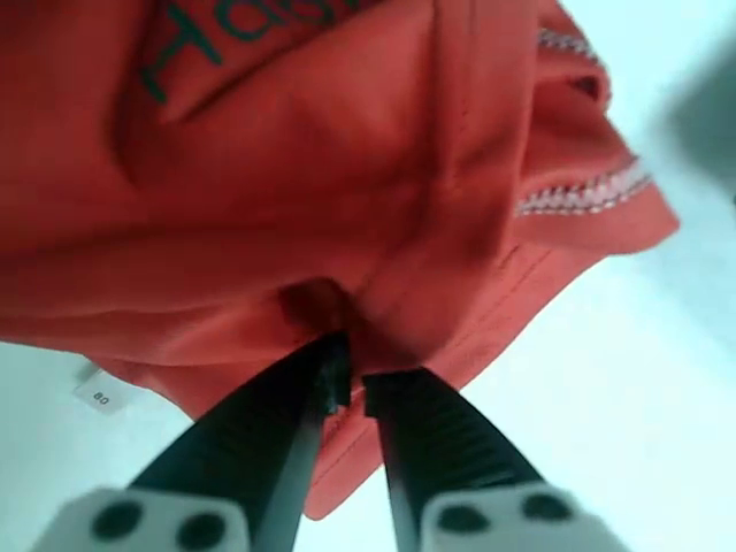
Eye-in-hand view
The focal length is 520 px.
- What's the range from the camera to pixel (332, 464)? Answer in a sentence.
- It's about 17 cm away.
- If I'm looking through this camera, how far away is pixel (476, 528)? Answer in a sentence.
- That's 7 cm.
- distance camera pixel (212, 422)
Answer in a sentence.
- That's 10 cm.
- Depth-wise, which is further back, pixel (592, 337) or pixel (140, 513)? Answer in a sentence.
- Pixel (592, 337) is more distant.
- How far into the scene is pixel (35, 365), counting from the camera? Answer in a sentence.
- I'd say 16 cm.
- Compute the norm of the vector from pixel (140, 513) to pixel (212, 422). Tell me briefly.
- roughly 3 cm
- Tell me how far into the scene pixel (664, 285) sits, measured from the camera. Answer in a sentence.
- The camera is 17 cm from pixel (664, 285).
